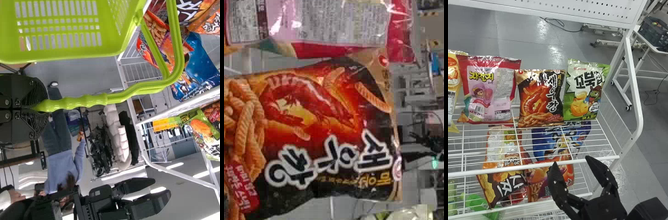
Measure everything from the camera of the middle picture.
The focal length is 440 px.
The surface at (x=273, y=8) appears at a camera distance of 47.1 cm.
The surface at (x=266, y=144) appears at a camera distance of 44.4 cm.
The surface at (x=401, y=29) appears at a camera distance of 49.1 cm.
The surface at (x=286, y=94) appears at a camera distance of 44.8 cm.
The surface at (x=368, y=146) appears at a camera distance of 45.4 cm.
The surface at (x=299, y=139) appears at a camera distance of 44.4 cm.
